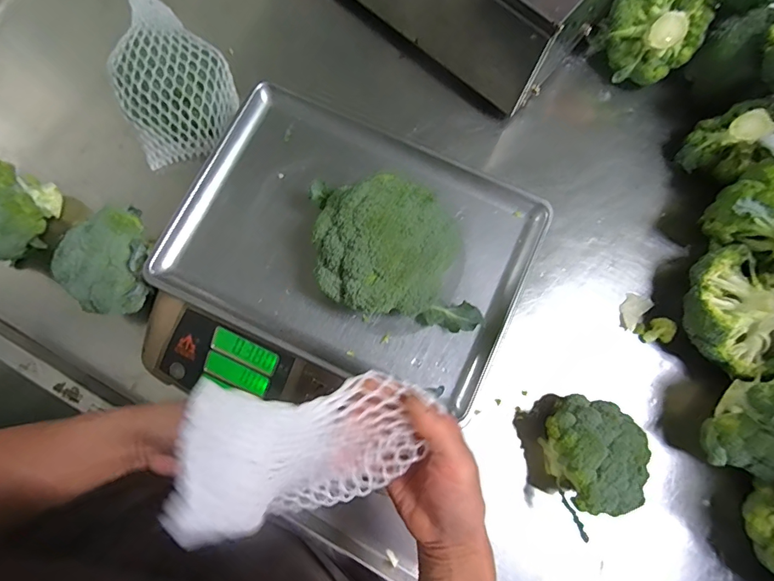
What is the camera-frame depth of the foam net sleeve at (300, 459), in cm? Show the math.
Edge pixels: (178, 465), (425, 452)
True size across the view ≈ 16.2 cm
Size in pixels = √((425 − 178)² + (465 − 452)²) = 247 px
Focal length ≈ 430 px
Distance = focal length × true size ÷ size in pixels = 430 × 16.2 ÷ 247 = 28.2 cm
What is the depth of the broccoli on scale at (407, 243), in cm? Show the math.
Edge pixels: (312, 242), (460, 242)
True size across the view ≈ 13.0 cm
Size in pixels = 460 − 312 = 148 px
Distance = focal length × true size ÷ size in pixels = 430 × 13.0 ÷ 148 = 37.8 cm
